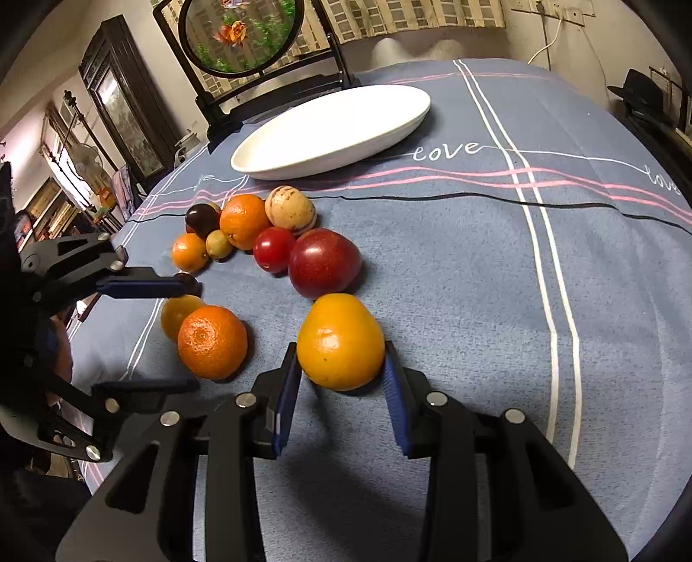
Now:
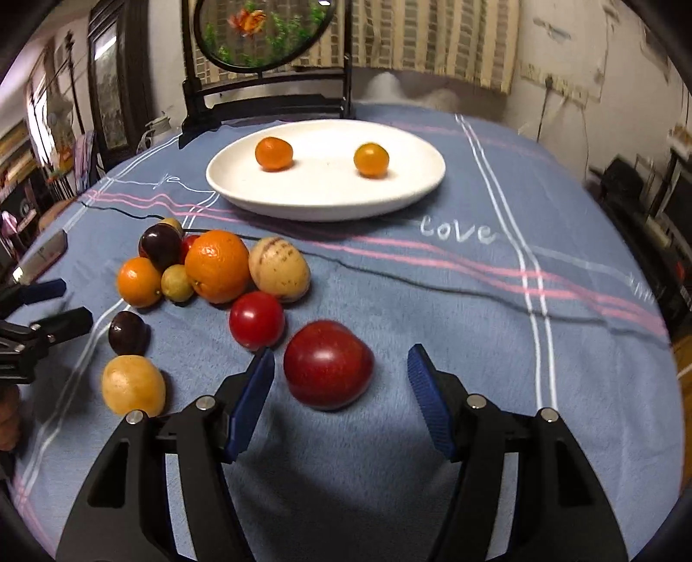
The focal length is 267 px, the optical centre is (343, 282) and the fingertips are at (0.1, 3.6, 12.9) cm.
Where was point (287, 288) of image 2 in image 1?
[294, 220]
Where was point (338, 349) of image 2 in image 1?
[324, 245]
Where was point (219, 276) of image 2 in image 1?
[243, 224]
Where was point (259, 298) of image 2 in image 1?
[274, 231]
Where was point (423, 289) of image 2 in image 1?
[412, 200]
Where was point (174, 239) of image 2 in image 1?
[211, 212]
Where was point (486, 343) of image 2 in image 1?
[475, 233]
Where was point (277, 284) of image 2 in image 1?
[286, 218]
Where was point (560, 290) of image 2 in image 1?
[555, 181]
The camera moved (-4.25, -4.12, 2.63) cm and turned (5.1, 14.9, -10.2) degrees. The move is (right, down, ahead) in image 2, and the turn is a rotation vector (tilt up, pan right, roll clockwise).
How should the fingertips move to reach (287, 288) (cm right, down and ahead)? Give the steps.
In image 1: (294, 220)
Lens distortion: small
Without the rotation = (294, 220) rotated by (-5.1, -14.9, 10.2) degrees = (230, 226)
Parallax in y = 226 - 288 = -62 px
Pixels from centre = 226 - 282 = -56 px
Depth = (focal length × move down - pixels from centre × move ahead) / parallax = (267 × (-4.12) - (-56) × 2.63) / (-62) = (-1100.04 - (-147.28)) / (-62) = -952.76 / (-62) = 15.4 cm
Right of the camera = (x - centre x) × depth / focal length = (287 - 343) × 15.4 / 267 = -3.2 cm
Down from the camera = (y - centre y) × depth / focal length = (288 - 282) × 15.4 / 267 = 0.3 cm
From the fingertips = (right, down, depth) - fingertips = (-3.2, 0.3, 15.4) - (0.1, 3.6, 12.9) = (-3.3, -3.3, 2.5) cm
Between the fingers? no
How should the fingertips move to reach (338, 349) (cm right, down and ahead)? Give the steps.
In image 1: (324, 245)
Lens distortion: small
Without the rotation = (324, 245) rotated by (-5.1, -14.9, 10.2) degrees = (257, 258)
Parallax in y = 258 - 349 = -91 px
Pixels from centre = 258 - 282 = -24 px
Depth = (focal length × move down - pixels from centre × move ahead) / parallax = (267 × (-4.12) - (-24) × 2.63) / (-91) = (-1100.04 - (-63.12)) / (-91) = -1036.92 / (-91) = 11.4 cm
Right of the camera = (x - centre x) × depth / focal length = (338 - 343) × 11.4 / 267 = -0.2 cm
Down from the camera = (y - centre y) × depth / focal length = (349 - 282) × 11.4 / 267 = 2.9 cm
From the fingertips = (right, down, depth) - fingertips = (-0.2, 2.9, 11.4) - (0.1, 3.6, 12.9) = (-0.3, -0.7, -1.5) cm
Between the fingers? maybe
